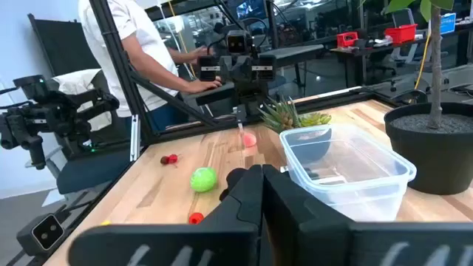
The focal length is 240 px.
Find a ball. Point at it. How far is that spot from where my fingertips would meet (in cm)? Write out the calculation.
Where the fingertips would meet: at (264, 174), depth ≈ 10.9 cm
Ball: at (204, 176), depth ≈ 44.4 cm
Ahead = object depth − fingertip depth = 44.4 − 10.9 = 33.5 cm
Right of the fingertips ≈ -7.9 cm
Down from the fingertips ≈ 6.1 cm
Straight-line distance = √(ahead² + right² + down²) = √(33.5² + (-7.9)² + 6.1²) = 35.0 cm
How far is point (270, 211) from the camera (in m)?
0.084
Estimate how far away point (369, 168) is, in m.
0.332
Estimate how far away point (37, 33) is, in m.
2.579
